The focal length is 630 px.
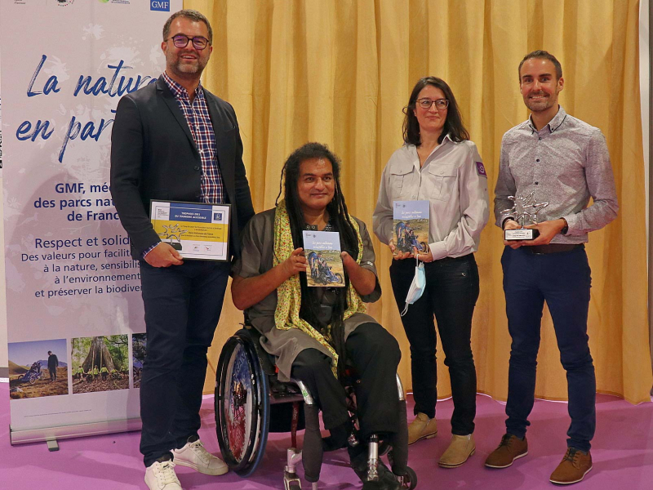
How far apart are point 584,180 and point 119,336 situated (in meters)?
2.31

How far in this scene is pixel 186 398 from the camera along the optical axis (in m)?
2.78

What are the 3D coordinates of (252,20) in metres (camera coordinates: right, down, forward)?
(-0.42, -1.27, 3.55)

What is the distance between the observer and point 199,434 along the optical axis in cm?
322

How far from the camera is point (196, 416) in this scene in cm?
287

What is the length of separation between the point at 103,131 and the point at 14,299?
2.97ft

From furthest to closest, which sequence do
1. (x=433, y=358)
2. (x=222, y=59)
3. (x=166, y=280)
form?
(x=222, y=59), (x=433, y=358), (x=166, y=280)

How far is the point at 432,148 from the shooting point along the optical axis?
2.87 meters

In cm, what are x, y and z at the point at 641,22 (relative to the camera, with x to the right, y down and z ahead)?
(179, -126, 355)

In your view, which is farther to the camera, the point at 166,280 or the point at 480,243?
the point at 480,243

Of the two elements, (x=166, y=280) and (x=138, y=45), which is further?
(x=138, y=45)

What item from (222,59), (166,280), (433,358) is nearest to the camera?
(166,280)

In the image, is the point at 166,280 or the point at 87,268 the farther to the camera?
the point at 87,268

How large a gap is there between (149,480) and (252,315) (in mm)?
771

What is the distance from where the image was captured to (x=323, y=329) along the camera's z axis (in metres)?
2.61

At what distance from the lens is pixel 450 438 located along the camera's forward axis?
10.3 feet

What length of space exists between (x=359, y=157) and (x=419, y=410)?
148 cm

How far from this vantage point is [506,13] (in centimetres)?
361

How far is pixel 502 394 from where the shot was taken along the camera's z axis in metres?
3.73

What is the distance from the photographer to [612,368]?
3768mm

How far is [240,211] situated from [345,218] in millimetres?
496

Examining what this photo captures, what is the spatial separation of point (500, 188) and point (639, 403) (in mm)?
1719

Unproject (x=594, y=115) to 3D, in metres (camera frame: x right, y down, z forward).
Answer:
(1.53, -0.74, 3.57)
